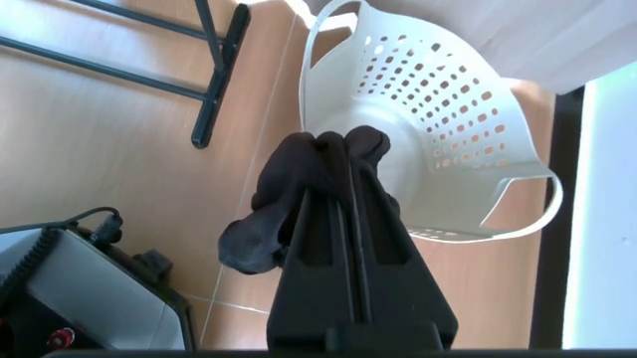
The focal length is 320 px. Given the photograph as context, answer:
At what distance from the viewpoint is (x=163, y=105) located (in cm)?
81.7

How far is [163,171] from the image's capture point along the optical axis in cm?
78.9

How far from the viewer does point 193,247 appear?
2.515ft

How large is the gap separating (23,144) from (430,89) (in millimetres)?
964

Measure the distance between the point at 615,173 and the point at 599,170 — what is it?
0.141ft

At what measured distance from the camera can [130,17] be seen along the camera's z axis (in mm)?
837

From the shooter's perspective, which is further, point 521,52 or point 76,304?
point 521,52

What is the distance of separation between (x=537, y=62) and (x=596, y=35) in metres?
0.144

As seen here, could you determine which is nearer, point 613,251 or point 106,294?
point 106,294

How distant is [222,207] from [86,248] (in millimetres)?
315

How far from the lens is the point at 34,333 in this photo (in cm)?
49.0

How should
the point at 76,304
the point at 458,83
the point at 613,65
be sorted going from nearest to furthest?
1. the point at 76,304
2. the point at 458,83
3. the point at 613,65

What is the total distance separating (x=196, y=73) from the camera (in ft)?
2.771

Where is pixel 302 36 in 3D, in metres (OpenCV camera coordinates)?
(-0.040, -0.412, 0.912)

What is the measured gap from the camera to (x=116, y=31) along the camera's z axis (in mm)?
832

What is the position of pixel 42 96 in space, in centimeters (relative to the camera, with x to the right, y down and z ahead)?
(-67.0, -20.6, 77.7)

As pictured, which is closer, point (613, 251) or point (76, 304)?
point (76, 304)

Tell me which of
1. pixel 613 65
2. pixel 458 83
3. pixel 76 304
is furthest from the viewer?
pixel 613 65

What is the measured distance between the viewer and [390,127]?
857mm

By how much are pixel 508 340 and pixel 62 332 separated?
990mm

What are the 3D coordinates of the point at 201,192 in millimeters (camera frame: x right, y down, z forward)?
(-282, 28, 793)

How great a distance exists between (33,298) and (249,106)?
1.914 ft

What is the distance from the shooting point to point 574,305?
2.616ft
